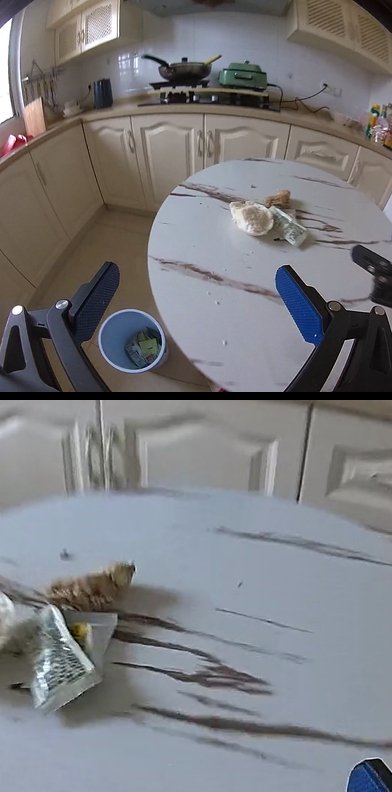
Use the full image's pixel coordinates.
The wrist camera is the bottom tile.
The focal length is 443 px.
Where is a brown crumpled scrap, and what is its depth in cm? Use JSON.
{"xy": [94, 586], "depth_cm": 28.8}
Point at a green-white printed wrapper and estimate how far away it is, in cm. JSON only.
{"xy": [60, 668], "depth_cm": 24.9}
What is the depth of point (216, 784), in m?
0.206
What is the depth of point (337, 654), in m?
0.272
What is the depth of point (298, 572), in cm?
34.2
